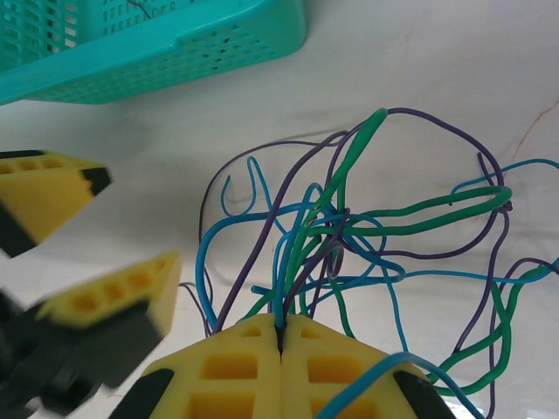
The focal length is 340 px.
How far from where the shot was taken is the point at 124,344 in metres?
0.145

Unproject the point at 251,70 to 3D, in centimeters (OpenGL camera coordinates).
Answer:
(-1.8, 9.9, -24.4)

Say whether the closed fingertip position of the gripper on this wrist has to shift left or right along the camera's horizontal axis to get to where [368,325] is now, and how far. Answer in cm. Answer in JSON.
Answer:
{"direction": "right", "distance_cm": 5.3}

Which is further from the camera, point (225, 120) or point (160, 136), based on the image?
point (160, 136)

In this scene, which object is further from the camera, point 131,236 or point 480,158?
point 131,236

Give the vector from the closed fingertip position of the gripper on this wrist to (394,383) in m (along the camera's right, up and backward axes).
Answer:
(0.019, 0.003, 0.034)

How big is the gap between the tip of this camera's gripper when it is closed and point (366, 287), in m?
0.124

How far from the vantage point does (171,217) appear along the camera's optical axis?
0.267m

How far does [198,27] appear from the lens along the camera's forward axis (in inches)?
5.32

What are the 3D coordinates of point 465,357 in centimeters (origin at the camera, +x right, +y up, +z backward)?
(10.1, -7.9, -18.2)

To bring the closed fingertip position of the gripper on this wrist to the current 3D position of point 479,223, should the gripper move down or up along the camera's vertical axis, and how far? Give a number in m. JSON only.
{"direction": "up", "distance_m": 0.026}

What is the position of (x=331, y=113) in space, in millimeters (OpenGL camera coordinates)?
(34, 62, -219)

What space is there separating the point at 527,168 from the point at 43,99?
11.98 inches

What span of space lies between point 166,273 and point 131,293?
1.8cm

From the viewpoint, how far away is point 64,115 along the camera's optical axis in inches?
12.80

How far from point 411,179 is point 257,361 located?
16.0 cm

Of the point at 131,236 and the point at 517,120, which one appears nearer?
the point at 517,120

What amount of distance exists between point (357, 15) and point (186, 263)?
8.17 inches

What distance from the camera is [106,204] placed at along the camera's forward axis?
297 mm

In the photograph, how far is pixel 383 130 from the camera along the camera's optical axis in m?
0.206

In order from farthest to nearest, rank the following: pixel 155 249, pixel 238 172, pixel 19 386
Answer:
pixel 155 249
pixel 238 172
pixel 19 386

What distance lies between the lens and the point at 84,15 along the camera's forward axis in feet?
0.975

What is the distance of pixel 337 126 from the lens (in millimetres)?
217

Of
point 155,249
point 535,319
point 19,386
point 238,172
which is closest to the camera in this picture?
point 19,386

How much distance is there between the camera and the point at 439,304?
18.9 centimetres

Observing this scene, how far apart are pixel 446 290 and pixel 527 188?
0.067m

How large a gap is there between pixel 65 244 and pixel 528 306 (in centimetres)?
35.7
